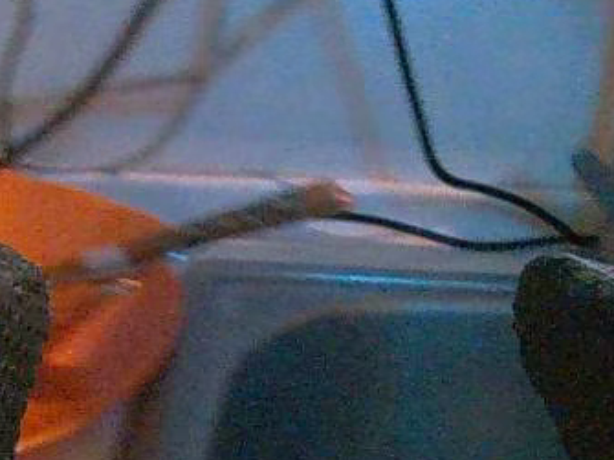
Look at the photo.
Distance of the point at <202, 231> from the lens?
about 23.2 centimetres
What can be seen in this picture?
Black cables, an orange object, a brownish rod-like item, dark gripper tips
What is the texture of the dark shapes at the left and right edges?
They look rough and finely speckled.
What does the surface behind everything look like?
A smooth, pale bluish-grey surface
